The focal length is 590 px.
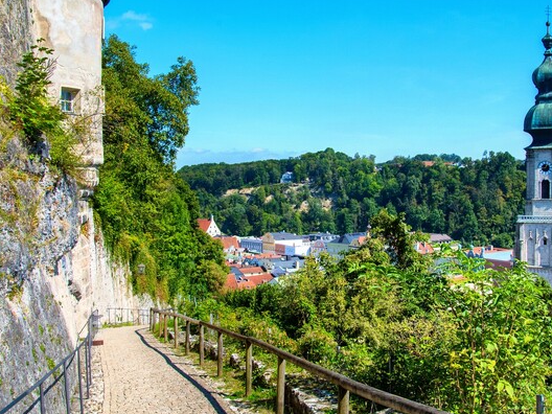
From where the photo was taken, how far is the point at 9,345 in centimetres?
525

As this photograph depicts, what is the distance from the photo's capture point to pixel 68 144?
9.90m

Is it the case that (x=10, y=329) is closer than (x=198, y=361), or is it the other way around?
(x=10, y=329)

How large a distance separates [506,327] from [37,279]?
5.28 meters

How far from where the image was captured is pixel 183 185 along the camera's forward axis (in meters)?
34.8

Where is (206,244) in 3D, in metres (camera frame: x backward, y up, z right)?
(-34.42, -2.16, -4.01)

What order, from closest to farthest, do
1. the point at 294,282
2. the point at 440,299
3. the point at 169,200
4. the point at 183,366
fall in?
1. the point at 440,299
2. the point at 183,366
3. the point at 294,282
4. the point at 169,200

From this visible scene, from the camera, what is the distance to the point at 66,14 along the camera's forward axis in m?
11.8

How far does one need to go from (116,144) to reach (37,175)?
16057mm

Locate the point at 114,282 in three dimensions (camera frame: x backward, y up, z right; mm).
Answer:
(-21167, -2682, -5687)

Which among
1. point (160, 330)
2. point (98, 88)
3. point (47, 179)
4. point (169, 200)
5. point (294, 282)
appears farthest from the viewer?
point (169, 200)

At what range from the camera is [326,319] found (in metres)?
12.7

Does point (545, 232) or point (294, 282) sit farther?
point (545, 232)

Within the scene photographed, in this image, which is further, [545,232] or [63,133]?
[545,232]

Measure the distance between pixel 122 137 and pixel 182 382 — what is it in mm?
15984

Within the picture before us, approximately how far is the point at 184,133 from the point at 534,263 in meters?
32.8

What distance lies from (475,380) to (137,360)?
769cm

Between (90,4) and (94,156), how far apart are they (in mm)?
3127

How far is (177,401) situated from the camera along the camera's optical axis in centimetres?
736

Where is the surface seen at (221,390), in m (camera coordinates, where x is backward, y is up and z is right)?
(-7.81, -2.42, -0.71)

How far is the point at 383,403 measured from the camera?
3.94m

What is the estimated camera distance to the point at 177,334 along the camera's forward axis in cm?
1322

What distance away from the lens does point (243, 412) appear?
6.56 m
